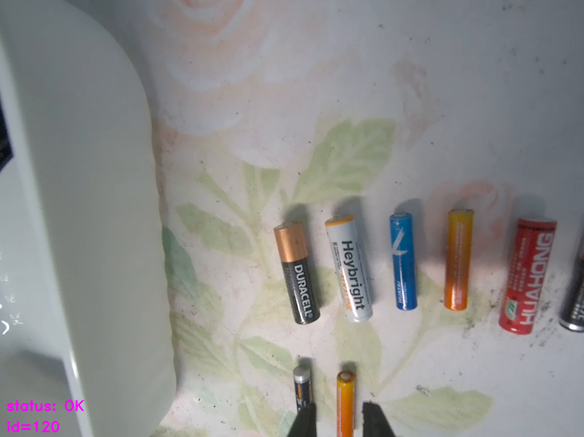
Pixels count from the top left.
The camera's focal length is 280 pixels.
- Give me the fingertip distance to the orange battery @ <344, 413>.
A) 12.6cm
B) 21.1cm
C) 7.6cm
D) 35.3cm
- C)
